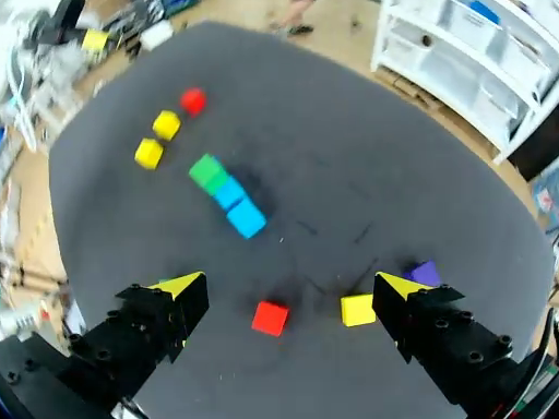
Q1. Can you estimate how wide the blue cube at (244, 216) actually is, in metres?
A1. roughly 0.031 m

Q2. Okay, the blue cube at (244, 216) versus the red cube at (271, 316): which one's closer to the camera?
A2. The red cube is nearer.

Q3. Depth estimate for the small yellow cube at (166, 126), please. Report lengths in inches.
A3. Depth: 12.8 in.

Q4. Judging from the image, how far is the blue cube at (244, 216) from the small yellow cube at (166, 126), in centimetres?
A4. About 22.1 cm apart.

